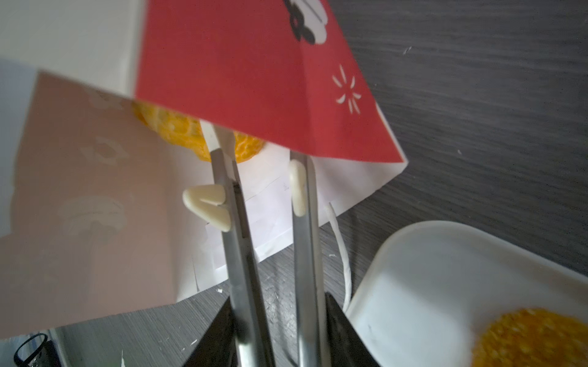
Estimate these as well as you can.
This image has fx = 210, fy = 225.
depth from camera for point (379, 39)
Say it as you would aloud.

One hundred fifty-five millimetres

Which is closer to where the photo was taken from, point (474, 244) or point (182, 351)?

Point (474, 244)

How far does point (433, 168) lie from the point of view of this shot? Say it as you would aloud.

One hundred thirty millimetres

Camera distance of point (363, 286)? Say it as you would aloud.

One hundred thirty millimetres

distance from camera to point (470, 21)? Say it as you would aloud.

One hundred thirty-one millimetres

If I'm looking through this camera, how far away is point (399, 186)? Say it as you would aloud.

One hundred thirty-seven millimetres

